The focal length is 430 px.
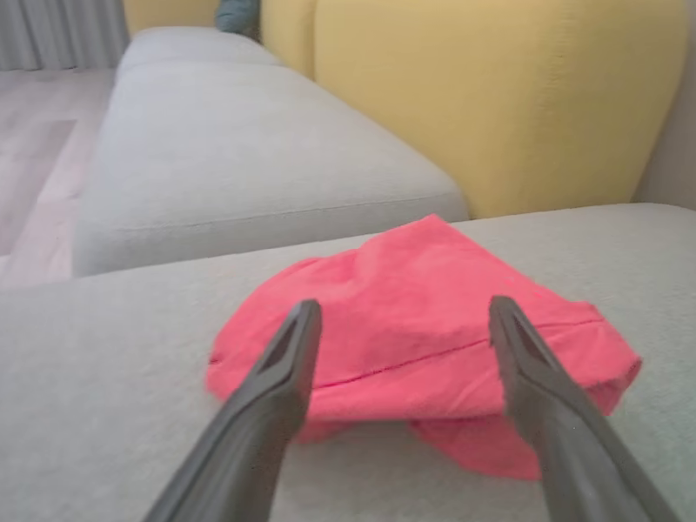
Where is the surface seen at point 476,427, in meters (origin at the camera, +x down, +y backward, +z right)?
(0.083, -0.202, 0.064)

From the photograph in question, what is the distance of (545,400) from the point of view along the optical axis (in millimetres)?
70

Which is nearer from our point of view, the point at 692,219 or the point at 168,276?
the point at 168,276

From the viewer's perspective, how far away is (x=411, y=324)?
19.3 centimetres

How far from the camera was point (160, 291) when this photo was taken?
35.7 cm

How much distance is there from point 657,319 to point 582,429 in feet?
1.11

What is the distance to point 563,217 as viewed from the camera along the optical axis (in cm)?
50.7

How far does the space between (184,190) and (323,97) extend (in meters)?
0.61

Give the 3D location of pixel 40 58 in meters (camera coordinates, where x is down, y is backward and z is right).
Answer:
(-1.375, -3.105, -2.079)

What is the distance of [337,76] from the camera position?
1.30 metres

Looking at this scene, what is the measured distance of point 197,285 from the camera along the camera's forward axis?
0.36 meters

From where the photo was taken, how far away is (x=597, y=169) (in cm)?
65.0

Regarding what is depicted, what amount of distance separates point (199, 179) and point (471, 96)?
45.0cm

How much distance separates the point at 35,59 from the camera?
3.09 m

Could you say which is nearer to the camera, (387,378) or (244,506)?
(244,506)

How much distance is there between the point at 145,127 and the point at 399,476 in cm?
77.6

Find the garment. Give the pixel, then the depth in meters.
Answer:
(411,344), 0.191 meters

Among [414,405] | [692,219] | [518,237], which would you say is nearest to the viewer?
[414,405]
